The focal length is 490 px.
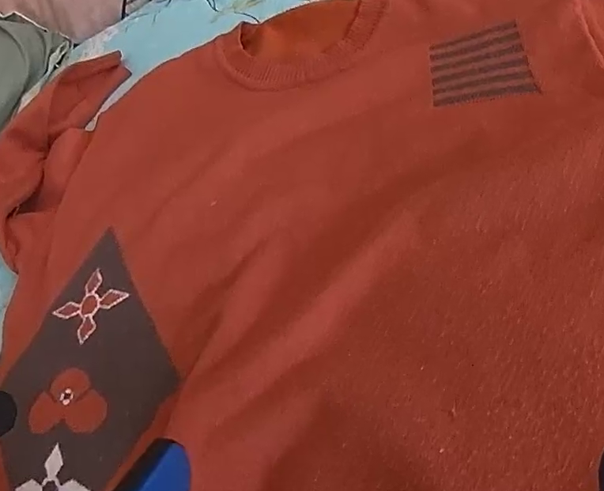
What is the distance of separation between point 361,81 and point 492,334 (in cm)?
23.9

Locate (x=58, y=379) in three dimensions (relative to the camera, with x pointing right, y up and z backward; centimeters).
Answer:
(-16.5, -8.2, -29.0)

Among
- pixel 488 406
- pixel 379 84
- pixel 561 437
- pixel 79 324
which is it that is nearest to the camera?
pixel 561 437

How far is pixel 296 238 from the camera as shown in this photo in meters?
0.283

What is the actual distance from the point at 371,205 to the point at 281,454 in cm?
14.4

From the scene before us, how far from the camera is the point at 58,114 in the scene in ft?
1.688

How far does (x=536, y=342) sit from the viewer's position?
175 mm

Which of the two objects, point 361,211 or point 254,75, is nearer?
point 361,211

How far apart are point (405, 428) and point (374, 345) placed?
4.5cm

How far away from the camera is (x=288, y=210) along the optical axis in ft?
0.988

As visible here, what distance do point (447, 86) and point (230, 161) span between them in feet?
0.531

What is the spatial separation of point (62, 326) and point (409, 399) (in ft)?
0.838

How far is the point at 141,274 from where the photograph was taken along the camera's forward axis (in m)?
0.317

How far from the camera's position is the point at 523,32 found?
31.4 centimetres

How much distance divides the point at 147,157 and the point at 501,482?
0.363 m

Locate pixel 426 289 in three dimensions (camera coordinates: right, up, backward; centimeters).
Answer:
(5.7, -2.0, -22.0)

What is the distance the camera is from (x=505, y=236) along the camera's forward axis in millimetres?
217

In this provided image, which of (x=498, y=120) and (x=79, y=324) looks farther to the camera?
(x=79, y=324)

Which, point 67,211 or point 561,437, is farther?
point 67,211

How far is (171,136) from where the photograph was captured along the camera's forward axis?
16.05 inches

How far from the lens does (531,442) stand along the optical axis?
0.150m

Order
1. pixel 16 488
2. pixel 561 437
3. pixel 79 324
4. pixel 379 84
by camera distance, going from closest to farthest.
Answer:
pixel 561 437 < pixel 16 488 < pixel 79 324 < pixel 379 84

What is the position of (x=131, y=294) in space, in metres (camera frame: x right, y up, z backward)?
(-0.114, -0.029, -0.310)
